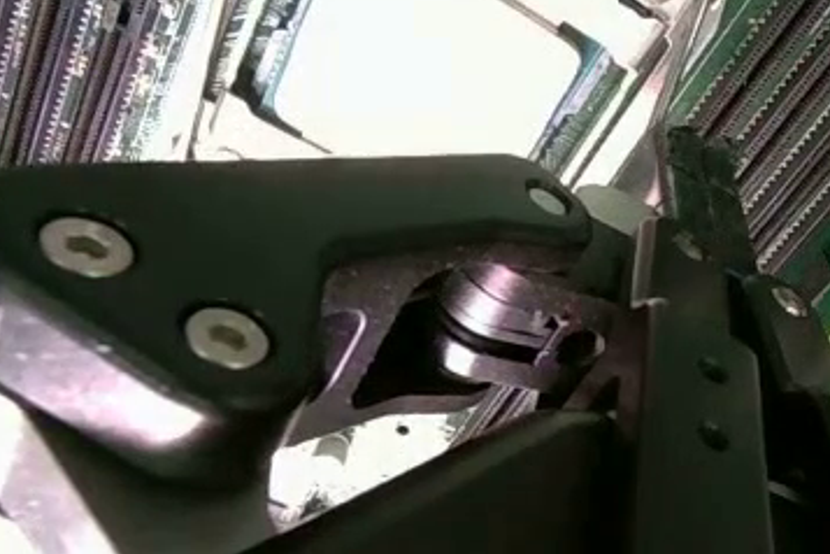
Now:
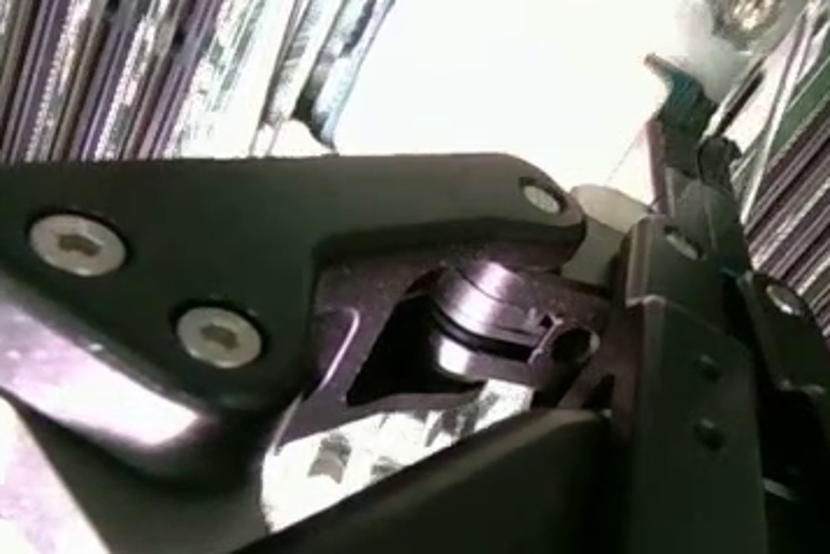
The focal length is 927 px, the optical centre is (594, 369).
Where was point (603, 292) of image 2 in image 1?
moved
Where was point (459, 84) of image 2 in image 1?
[387, 53]
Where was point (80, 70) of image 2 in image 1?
[32, 45]
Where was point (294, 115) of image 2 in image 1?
[235, 85]
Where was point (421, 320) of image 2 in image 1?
moved
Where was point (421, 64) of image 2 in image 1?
[351, 34]
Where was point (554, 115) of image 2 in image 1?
[477, 80]
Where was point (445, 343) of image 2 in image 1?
moved
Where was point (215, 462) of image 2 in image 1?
on the gripper
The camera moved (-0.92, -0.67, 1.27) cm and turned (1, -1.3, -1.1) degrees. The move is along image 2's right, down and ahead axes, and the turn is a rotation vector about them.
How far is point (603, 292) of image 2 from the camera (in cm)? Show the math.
Same point in image 1: it moved, so can't triangulate
Estimated depth ≈ 12.4 cm
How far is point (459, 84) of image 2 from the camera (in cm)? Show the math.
Same point in image 1: (387, 53)
Lens distortion: small
Corrected for the turn = (387, 53) rotated by (-1, 1.3, 1.1) degrees = (416, 69)
Parallax in x = 416 - 459 = -43 px
Pixels from centre = 416 - 594 = -178 px
Depth = (focal length · move right - pixels from centre · move ahead) / parallax = (927 · (-0.92) - (-178) · 1.27) / (-43) = (-852.84 - (-226.06)) / (-43) = -626.78 / (-43) = 14.6 cm
